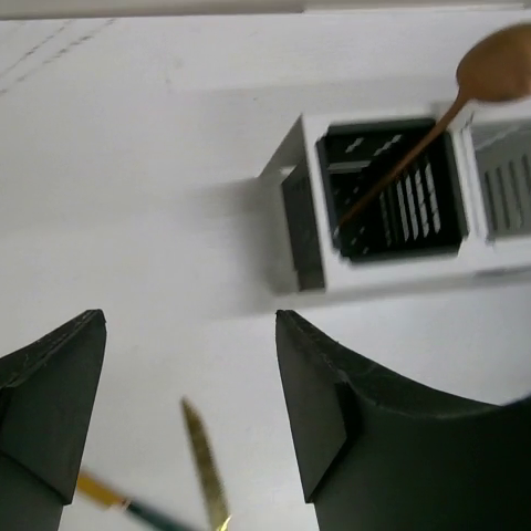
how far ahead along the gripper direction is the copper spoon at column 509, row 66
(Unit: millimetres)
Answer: 145 mm
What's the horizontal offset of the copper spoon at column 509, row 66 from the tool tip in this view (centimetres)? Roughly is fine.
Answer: 17 cm to the right
